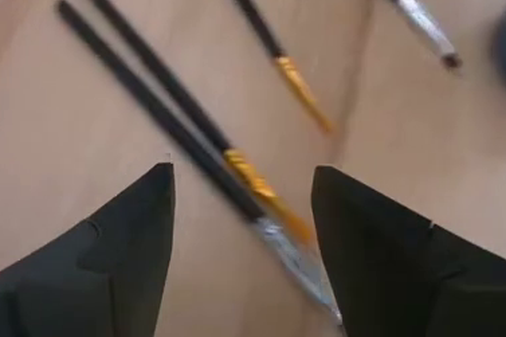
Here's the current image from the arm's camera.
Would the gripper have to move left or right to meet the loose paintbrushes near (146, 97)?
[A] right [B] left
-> [B]
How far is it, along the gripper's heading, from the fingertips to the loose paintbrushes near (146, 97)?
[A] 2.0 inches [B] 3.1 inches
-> [A]
